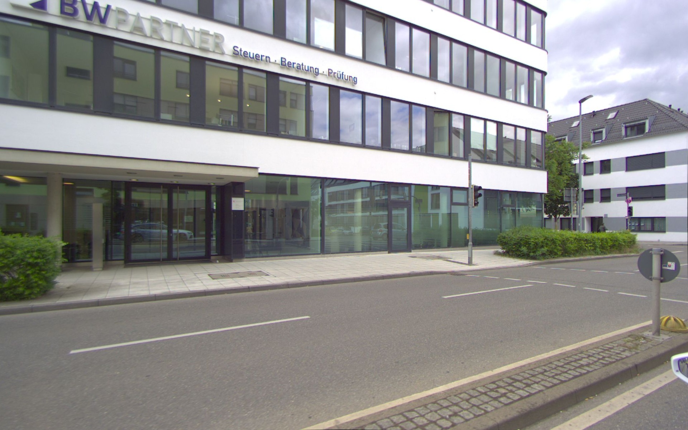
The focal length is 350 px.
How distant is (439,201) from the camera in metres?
55.2

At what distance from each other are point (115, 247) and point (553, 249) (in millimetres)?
17969

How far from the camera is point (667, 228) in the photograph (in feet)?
101

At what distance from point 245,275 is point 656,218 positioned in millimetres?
37625

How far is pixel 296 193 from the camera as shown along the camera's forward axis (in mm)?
38162

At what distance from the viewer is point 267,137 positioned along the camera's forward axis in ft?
43.6

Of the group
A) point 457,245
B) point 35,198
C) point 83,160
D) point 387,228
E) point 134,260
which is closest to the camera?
point 83,160

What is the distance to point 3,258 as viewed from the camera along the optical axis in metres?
6.68

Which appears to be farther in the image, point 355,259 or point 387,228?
point 387,228

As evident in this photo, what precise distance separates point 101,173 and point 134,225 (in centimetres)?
336

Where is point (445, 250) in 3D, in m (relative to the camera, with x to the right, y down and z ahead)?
(5.12, 1.62, 18.27)

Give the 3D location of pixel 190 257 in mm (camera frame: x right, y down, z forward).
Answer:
(-6020, 1485, 13616)

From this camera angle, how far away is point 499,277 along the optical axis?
10567 mm

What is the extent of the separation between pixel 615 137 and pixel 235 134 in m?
37.1

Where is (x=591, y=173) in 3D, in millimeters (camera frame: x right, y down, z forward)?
(24999, -4308, 36101)

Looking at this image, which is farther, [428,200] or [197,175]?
[428,200]

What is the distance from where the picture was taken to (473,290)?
8.25 metres

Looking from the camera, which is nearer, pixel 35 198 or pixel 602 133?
pixel 35 198

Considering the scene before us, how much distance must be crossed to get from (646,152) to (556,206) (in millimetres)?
8458

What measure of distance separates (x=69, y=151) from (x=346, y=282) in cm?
891

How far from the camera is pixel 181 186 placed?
13.3 m

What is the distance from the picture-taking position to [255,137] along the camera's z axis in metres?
13.1

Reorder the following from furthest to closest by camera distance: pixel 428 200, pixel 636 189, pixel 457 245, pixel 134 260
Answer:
pixel 428 200, pixel 636 189, pixel 457 245, pixel 134 260
